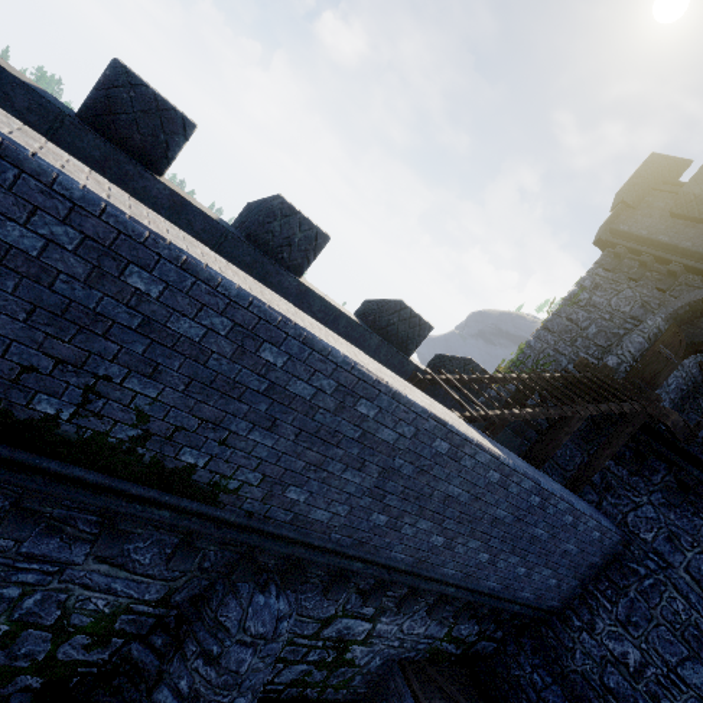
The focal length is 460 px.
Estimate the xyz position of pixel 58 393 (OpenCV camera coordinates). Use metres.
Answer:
(-2.74, 0.40, 4.52)

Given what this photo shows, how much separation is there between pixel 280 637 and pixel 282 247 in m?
6.70

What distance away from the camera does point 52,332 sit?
427 centimetres

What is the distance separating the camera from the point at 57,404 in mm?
4562

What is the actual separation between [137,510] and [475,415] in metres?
5.50

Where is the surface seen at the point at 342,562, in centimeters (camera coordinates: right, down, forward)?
(-12, 337, 735)

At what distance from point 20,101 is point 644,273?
51.4ft

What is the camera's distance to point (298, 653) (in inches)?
342

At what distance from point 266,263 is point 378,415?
414 centimetres

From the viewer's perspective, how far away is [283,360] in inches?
206

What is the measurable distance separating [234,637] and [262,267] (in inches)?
238

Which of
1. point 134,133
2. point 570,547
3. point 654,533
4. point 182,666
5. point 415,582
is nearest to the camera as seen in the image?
point 182,666

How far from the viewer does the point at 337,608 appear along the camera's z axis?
8529mm

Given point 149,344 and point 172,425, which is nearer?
point 149,344

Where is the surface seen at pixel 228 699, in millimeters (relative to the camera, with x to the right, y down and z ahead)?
(-1749, 5014, 6711)

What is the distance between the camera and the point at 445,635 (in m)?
10.6

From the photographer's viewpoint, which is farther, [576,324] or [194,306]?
[576,324]

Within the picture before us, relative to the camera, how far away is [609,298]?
1463cm

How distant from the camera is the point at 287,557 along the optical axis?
7.44 meters

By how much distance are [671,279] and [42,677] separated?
16.8 m

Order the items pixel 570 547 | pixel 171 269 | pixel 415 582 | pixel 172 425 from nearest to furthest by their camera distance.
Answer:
pixel 171 269
pixel 172 425
pixel 415 582
pixel 570 547

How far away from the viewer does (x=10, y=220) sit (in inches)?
150
